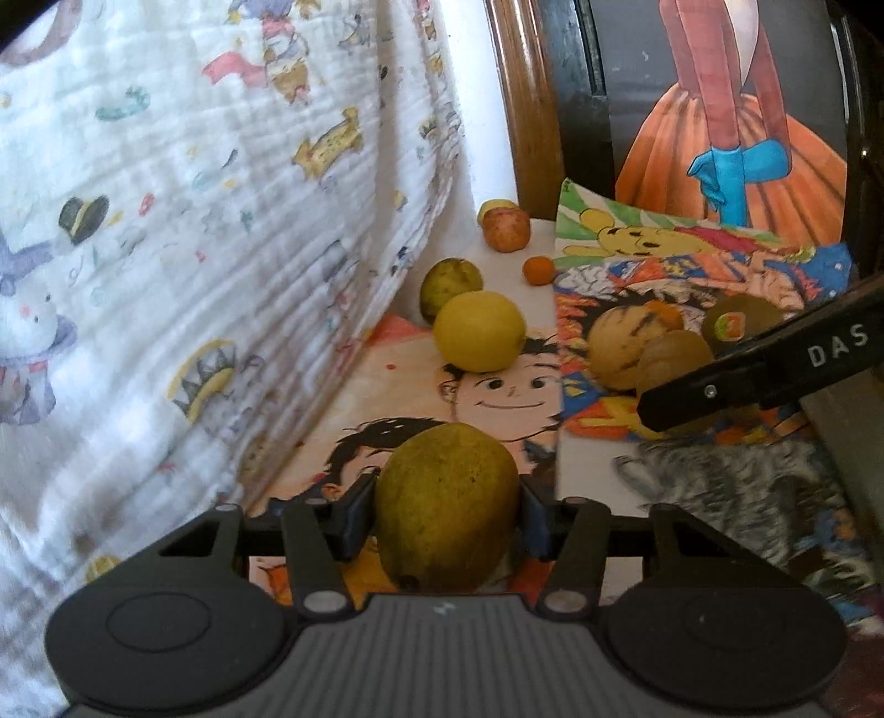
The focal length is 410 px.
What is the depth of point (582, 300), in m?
0.35
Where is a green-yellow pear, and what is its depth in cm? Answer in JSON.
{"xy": [447, 505], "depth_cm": 11.3}
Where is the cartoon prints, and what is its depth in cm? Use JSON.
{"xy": [497, 398], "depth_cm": 25.2}
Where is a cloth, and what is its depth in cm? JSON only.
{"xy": [193, 221], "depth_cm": 11.7}
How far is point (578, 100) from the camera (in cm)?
62.2
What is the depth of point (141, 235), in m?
0.10
